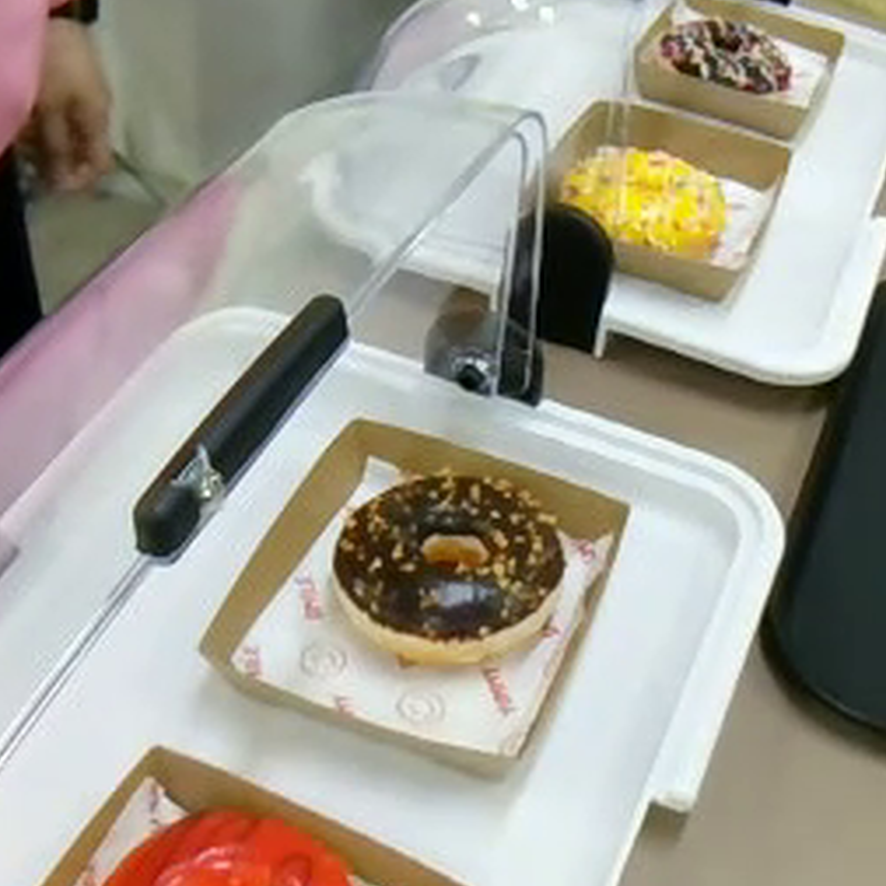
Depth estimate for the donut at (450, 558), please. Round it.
0.51 m, roughly.
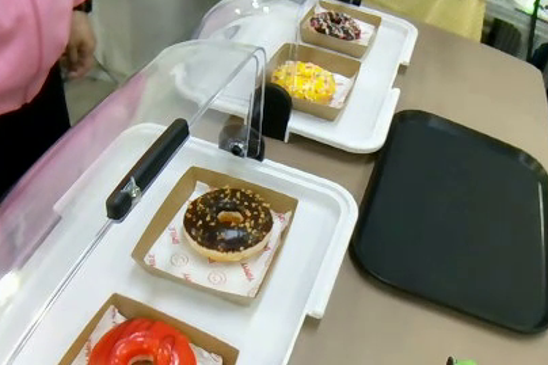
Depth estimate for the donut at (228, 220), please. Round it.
0.51 m, roughly.
